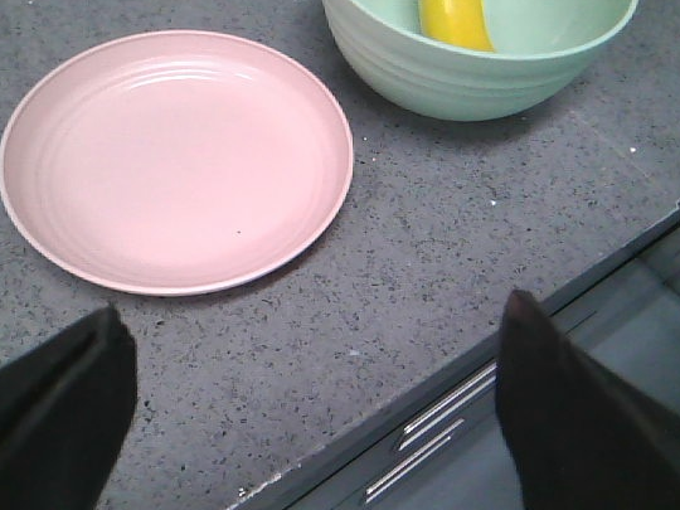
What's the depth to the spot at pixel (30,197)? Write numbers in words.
thirty-three centimetres
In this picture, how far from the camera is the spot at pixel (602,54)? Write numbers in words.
forty-eight centimetres
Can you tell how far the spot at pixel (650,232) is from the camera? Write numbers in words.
forty centimetres
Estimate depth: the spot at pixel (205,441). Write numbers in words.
twenty-nine centimetres
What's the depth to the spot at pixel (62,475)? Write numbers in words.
nine centimetres
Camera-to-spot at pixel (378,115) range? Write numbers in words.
forty-two centimetres
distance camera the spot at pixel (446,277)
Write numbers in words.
thirty-five centimetres
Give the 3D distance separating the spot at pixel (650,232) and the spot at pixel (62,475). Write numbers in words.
thirty-nine centimetres
